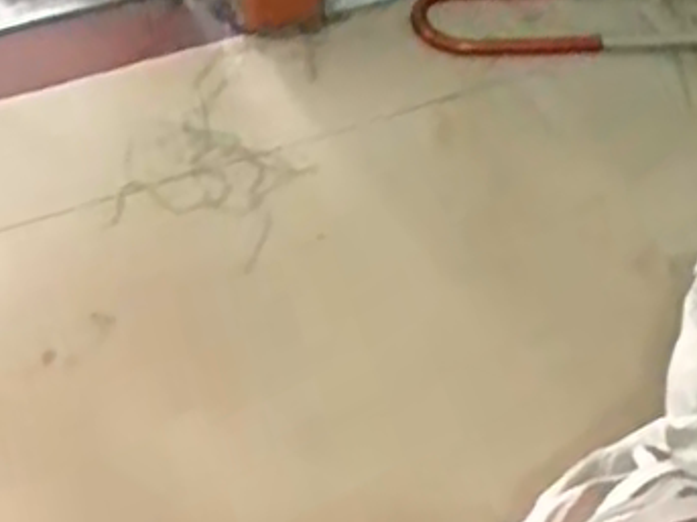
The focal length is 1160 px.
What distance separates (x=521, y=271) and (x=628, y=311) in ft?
0.287

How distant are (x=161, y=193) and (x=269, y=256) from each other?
113mm

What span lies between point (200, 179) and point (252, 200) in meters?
0.049

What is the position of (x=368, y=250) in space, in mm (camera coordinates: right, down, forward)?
(15, -8, 877)

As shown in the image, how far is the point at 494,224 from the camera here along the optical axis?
932 mm

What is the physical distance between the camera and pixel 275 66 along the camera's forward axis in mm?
1054

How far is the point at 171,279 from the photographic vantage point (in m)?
0.863

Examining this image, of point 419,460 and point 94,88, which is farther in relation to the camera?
point 94,88

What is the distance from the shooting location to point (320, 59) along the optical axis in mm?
1051

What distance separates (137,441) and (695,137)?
0.552m

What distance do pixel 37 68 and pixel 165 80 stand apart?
130mm

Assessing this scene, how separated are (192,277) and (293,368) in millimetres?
113

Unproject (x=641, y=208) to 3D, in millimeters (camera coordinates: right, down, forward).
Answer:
(240, -44, 974)

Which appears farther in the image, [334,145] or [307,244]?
[334,145]

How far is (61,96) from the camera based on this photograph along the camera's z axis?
100.3 centimetres

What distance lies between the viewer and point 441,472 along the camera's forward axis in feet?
2.654

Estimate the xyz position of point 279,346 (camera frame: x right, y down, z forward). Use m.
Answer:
(-0.049, 0.060, 0.824)

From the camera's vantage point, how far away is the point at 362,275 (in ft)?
2.818

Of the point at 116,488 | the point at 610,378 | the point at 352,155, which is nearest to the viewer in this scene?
the point at 116,488

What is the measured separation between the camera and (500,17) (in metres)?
1.108

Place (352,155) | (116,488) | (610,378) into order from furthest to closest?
(352,155) > (610,378) > (116,488)

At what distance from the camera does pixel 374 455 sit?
80.4 cm

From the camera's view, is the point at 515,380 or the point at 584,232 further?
the point at 584,232
